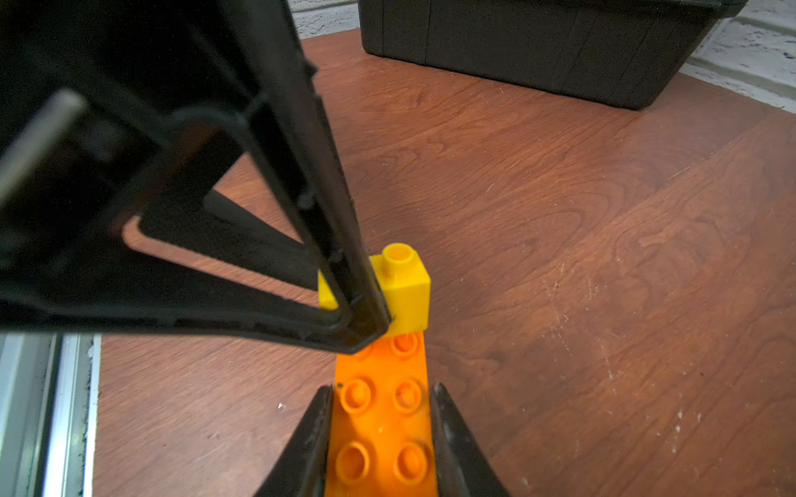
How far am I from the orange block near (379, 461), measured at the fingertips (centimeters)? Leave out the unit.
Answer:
1.8
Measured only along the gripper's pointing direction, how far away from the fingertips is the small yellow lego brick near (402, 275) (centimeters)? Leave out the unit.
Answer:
1.1
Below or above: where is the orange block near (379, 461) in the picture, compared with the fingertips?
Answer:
below
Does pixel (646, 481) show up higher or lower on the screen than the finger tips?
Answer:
lower
